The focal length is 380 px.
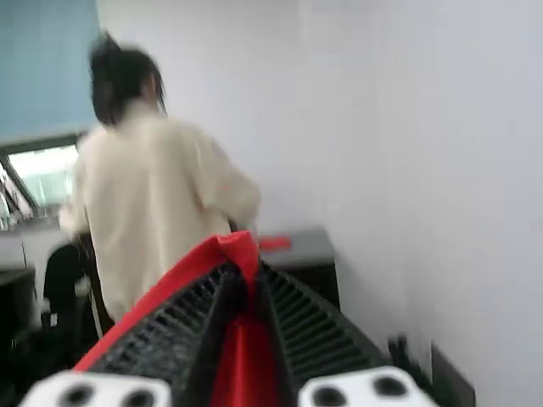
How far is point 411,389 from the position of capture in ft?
0.238

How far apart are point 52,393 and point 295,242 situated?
66.48 inches

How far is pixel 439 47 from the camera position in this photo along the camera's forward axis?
106.9cm

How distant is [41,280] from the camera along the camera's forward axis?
2172mm

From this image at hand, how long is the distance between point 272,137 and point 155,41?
26.71 inches

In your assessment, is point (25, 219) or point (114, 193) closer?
point (114, 193)

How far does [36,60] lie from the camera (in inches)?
77.19

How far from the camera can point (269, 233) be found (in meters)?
1.847

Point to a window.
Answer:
(42, 175)

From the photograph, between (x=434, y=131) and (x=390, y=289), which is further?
(x=390, y=289)

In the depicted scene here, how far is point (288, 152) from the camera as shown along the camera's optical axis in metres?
1.777

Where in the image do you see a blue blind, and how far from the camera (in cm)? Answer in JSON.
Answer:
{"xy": [47, 60], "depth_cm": 195.4}

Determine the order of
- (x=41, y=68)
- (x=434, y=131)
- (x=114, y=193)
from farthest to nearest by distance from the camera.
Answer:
(x=41, y=68) → (x=434, y=131) → (x=114, y=193)

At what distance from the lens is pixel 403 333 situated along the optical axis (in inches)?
68.65

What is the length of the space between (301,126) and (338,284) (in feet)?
2.450

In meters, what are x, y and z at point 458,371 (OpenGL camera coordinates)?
(0.628, -0.566, -1.266)

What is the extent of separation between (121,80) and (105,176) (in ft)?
0.901

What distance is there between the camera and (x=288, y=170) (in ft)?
5.876

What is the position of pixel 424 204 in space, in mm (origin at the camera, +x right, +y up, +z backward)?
(547, -20, -1339)
